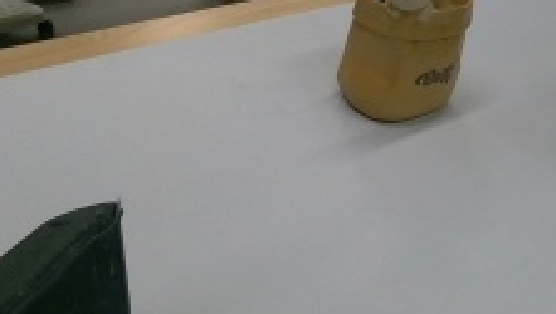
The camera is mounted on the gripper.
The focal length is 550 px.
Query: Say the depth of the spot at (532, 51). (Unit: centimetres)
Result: About 47.8cm.
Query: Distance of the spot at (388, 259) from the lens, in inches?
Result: It's roughly 10.6in from the lens.
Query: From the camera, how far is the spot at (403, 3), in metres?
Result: Close to 0.324m.
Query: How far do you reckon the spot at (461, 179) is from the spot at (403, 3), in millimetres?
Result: Just about 110mm.
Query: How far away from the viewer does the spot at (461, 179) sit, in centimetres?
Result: Estimated at 32.5cm.
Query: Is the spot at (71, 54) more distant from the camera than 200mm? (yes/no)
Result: Yes.
